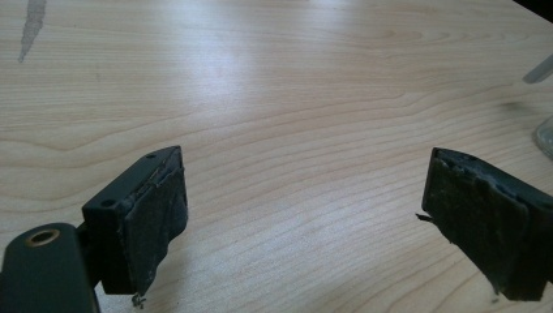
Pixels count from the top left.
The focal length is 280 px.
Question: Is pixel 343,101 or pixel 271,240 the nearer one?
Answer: pixel 271,240

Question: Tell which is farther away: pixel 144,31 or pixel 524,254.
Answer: pixel 144,31

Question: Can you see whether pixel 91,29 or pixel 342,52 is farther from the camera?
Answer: pixel 342,52

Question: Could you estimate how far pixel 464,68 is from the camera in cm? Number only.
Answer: 28.3

